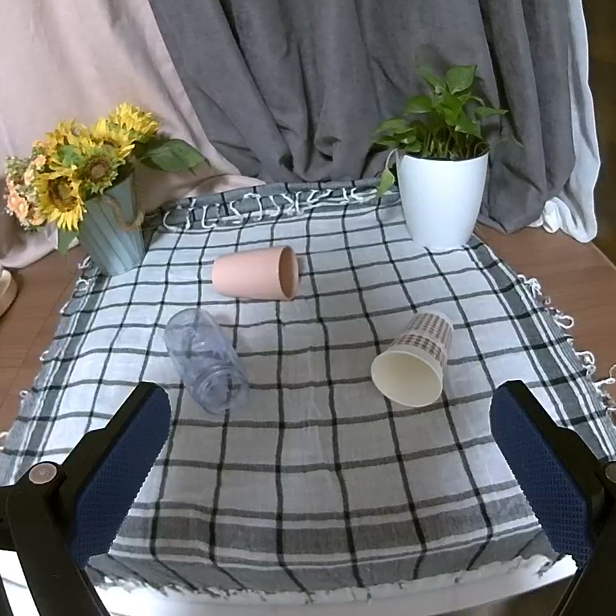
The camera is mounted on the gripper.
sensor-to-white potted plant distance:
22.0 inches
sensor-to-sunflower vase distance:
22.6 inches
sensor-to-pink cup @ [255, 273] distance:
21.3 inches
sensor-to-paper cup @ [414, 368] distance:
15.3 inches
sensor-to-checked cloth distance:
14.2 inches
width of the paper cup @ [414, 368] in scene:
2.6 inches
